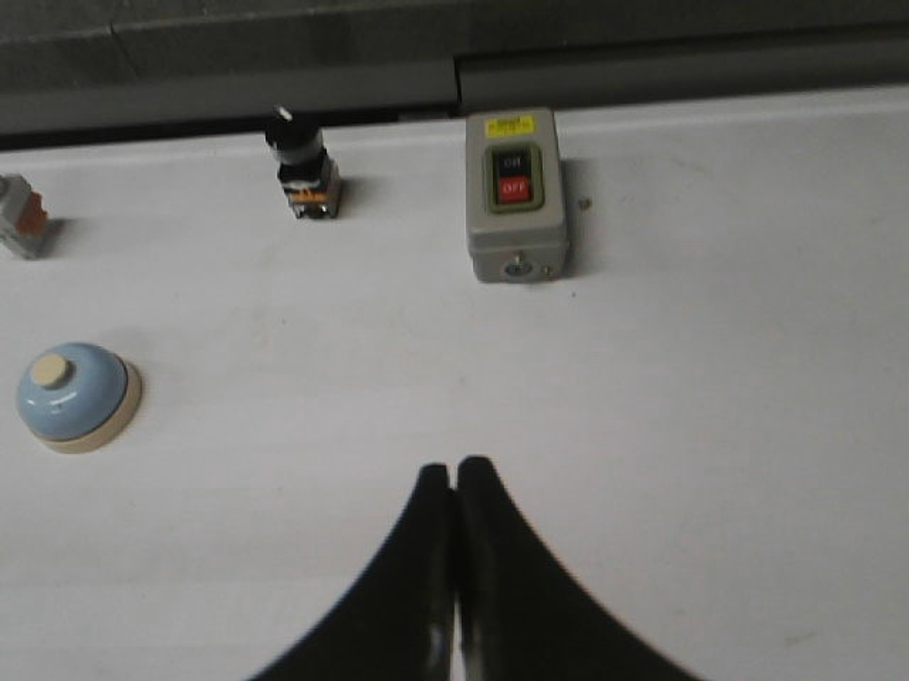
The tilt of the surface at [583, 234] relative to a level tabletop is 0°.
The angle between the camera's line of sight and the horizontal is 57°.
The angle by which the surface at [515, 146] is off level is 1°.
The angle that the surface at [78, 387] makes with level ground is 31°.
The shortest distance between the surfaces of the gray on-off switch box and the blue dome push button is 208 mm.
